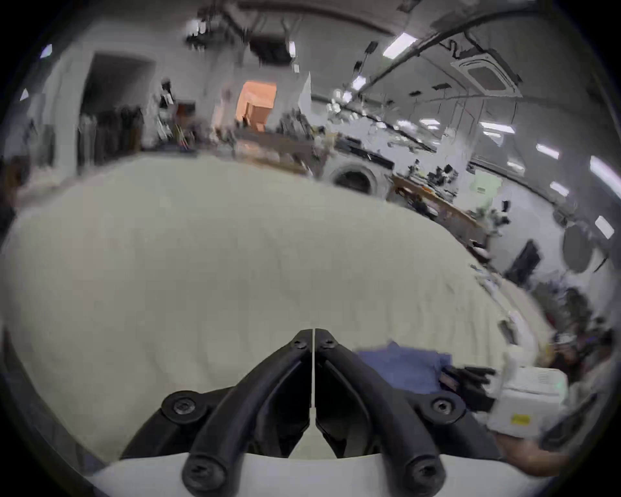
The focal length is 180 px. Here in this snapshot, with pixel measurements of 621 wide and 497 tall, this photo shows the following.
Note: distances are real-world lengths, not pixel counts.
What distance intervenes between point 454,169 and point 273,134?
266.88 inches

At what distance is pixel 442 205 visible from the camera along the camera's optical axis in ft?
5.292

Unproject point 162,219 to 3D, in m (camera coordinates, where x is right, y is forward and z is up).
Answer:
(-0.292, 0.285, 0.058)

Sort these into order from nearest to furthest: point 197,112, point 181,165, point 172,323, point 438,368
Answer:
point 172,323 < point 438,368 < point 181,165 < point 197,112

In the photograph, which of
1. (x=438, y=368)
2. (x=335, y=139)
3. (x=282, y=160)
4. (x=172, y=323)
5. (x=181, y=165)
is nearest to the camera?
(x=172, y=323)

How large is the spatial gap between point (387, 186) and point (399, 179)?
0.143 metres

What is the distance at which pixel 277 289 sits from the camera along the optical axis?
0.267 metres

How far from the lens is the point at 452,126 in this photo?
431.3cm

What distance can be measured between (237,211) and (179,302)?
26.4 centimetres

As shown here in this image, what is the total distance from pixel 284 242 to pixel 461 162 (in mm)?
7592

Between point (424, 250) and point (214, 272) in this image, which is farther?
point (424, 250)

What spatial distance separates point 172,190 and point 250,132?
1.216 metres

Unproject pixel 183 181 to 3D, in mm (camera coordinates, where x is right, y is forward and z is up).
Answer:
(-377, 441, 200)

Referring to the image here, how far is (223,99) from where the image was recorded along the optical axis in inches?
160.49

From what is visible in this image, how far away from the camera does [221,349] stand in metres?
0.169

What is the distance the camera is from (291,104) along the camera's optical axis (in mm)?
4695

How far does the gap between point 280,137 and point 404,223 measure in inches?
46.36

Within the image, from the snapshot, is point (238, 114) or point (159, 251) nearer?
point (159, 251)

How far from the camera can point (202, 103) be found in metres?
3.723

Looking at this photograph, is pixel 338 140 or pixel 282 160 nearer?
pixel 338 140

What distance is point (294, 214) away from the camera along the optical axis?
0.493 meters

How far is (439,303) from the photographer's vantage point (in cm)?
37.4

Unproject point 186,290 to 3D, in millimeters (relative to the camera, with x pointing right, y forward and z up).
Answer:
(-163, 204, -55)
